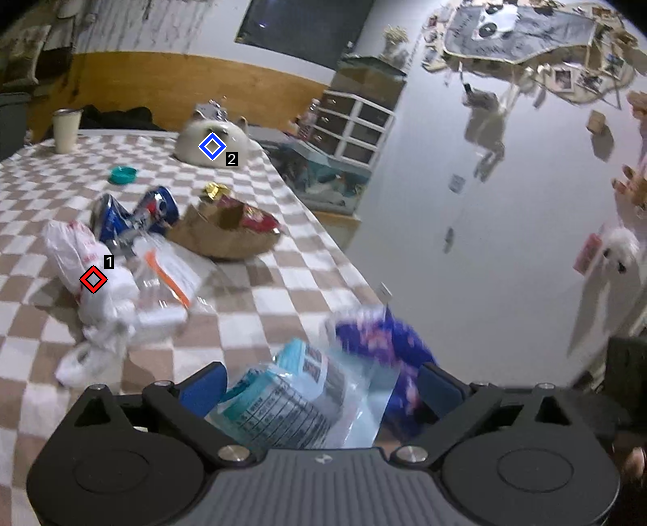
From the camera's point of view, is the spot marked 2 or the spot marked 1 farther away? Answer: The spot marked 2.
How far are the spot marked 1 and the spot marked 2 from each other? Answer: 19.5 inches.
